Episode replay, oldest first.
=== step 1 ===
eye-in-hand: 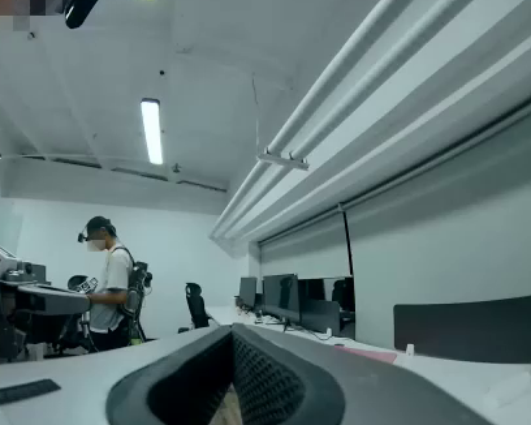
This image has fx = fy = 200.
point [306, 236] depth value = 2.17 m
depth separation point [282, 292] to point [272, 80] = 0.31 m
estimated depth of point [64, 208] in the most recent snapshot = 2.58 m
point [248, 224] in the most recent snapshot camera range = 2.98 m
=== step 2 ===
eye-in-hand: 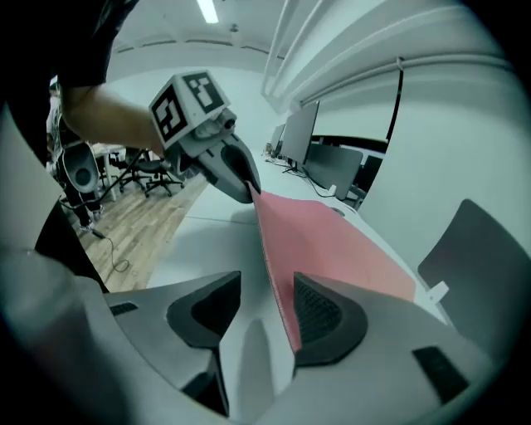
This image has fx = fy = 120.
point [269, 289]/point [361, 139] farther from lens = point [361, 139]
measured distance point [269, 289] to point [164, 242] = 1.25 m
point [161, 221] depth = 1.14 m
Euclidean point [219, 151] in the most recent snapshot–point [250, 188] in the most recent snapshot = 0.07 m
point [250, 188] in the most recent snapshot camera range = 0.18 m
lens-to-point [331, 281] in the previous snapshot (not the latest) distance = 1.73 m
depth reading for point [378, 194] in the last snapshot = 0.59 m
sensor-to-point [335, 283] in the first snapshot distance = 1.68 m
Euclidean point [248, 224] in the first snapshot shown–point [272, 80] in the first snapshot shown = 1.95 m
